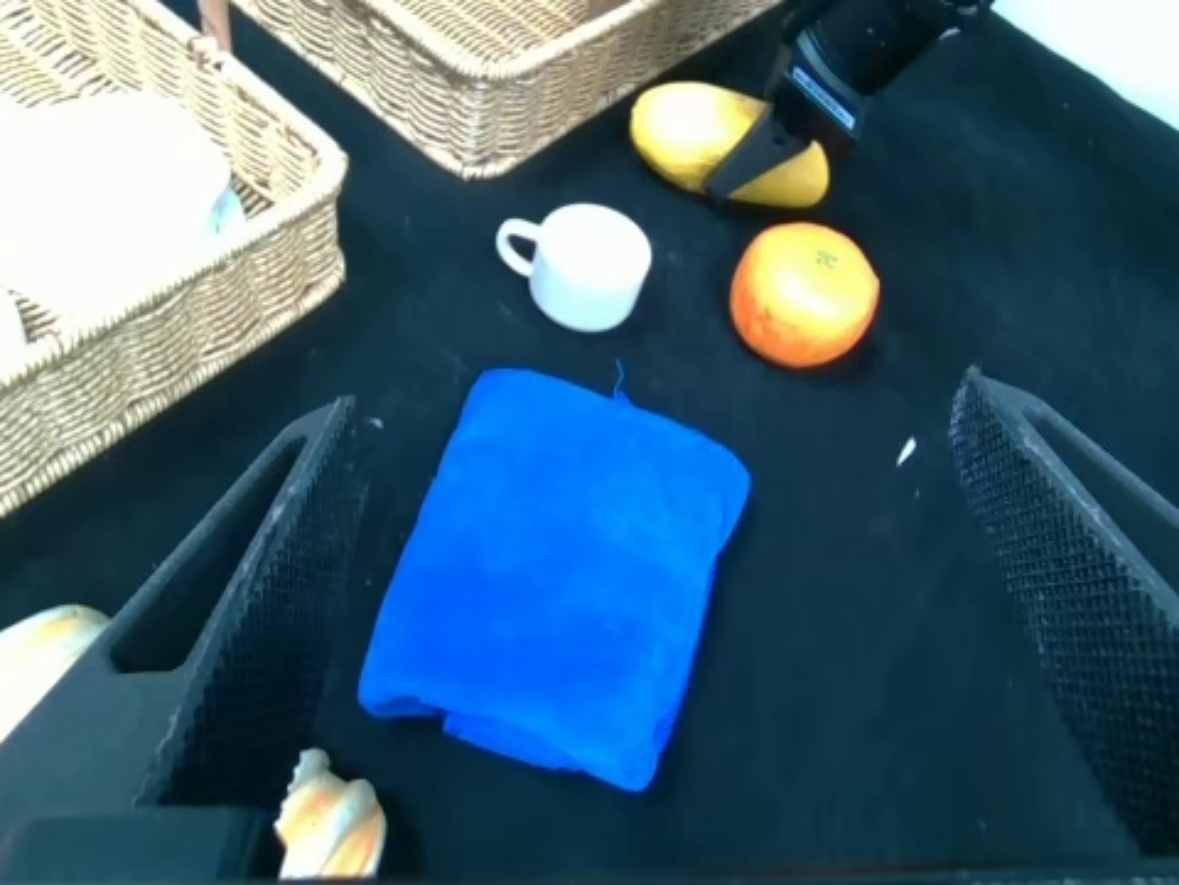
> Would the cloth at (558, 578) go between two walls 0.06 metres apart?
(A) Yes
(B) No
(B)
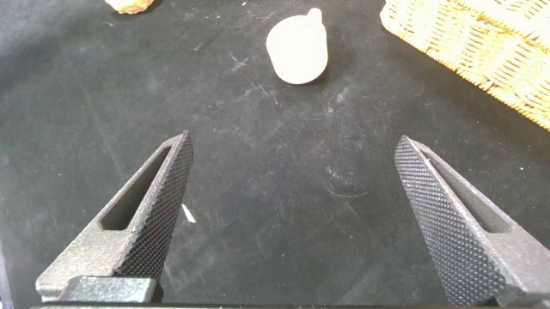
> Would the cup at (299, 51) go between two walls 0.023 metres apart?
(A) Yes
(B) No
(B)
